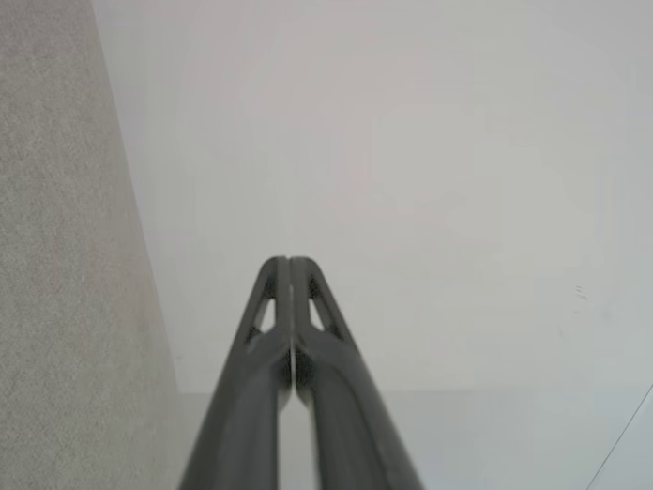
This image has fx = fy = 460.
point (157, 464) camera distance:
0.46 metres
point (121, 463) camera range:
0.36 metres
point (76, 115) distance from lens:
0.29 metres
closer one (point (123, 476), point (149, 388)):
point (123, 476)
distance from camera to point (35, 180):
0.24 metres
